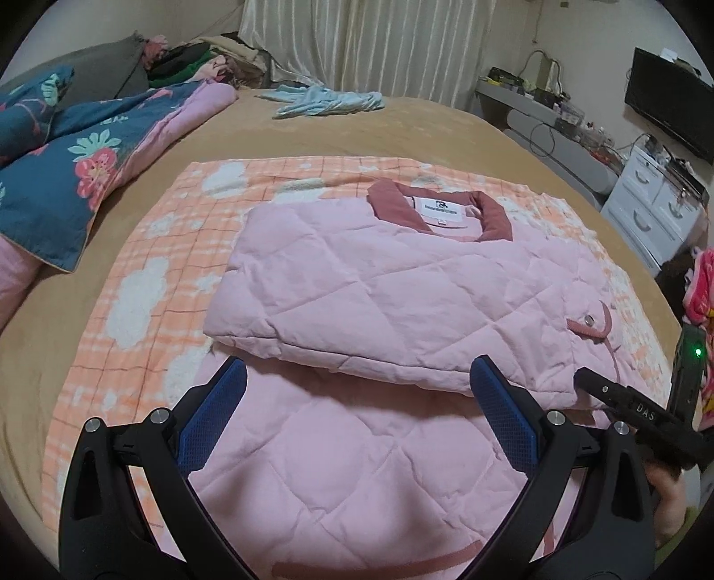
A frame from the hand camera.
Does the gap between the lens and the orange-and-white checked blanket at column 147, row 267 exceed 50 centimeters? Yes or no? No
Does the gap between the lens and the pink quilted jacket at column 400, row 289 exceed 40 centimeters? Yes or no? No
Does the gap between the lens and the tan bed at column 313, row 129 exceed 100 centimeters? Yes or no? No
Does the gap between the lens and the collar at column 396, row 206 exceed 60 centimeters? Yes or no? No
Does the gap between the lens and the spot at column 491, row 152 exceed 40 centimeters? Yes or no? Yes
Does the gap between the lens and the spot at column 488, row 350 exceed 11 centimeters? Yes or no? Yes
